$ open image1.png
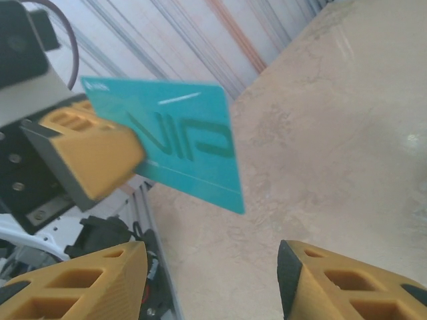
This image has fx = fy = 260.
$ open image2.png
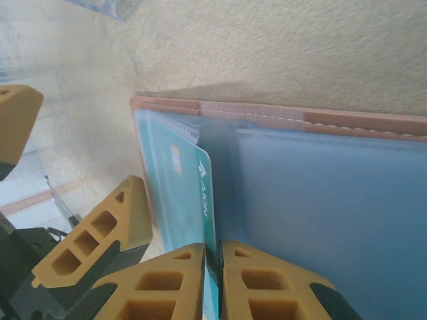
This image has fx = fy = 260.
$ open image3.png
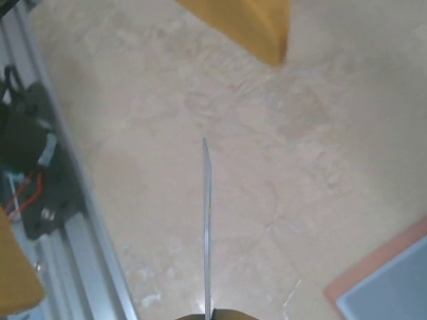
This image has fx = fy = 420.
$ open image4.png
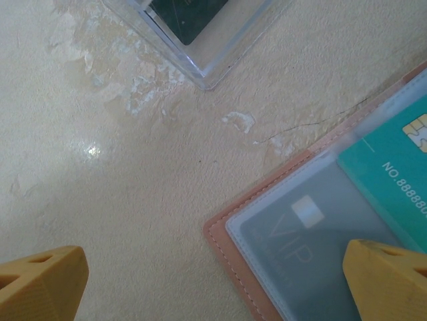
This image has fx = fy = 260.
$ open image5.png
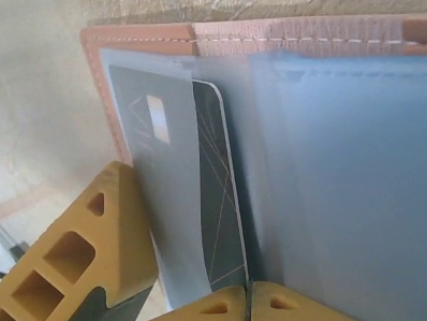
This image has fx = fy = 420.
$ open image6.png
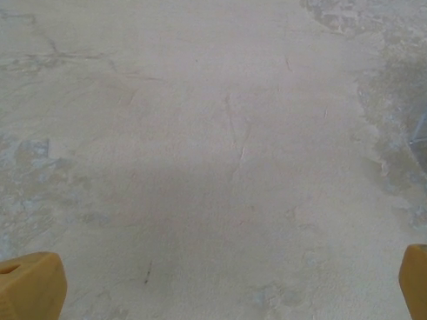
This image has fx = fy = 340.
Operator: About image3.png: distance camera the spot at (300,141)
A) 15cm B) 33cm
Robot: B
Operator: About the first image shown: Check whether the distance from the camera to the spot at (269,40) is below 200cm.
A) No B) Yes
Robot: B
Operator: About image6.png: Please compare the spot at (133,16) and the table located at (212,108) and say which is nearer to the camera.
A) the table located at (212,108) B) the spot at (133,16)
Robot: A
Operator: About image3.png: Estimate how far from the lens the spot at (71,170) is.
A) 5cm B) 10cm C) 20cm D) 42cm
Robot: D
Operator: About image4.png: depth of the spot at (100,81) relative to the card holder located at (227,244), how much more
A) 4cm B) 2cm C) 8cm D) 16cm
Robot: A
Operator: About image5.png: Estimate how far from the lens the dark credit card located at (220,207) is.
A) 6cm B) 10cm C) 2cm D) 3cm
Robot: B
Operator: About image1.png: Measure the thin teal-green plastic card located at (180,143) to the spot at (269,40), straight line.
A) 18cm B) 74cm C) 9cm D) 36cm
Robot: B
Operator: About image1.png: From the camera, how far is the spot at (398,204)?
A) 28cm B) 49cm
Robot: A
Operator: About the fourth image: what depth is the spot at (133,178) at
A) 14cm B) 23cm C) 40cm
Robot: A
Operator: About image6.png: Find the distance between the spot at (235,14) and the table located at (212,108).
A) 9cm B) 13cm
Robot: B
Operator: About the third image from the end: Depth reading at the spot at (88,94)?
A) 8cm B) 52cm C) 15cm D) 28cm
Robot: C
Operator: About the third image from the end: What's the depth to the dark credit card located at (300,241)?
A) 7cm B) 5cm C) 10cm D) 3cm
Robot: C
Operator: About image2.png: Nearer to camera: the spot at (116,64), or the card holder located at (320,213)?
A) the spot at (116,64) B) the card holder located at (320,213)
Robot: B
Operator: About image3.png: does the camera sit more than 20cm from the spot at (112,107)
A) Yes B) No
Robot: A
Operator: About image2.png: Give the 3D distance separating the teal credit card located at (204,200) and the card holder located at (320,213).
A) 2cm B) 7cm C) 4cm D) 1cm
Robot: C
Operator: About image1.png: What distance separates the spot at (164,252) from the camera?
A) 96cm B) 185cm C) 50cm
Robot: C
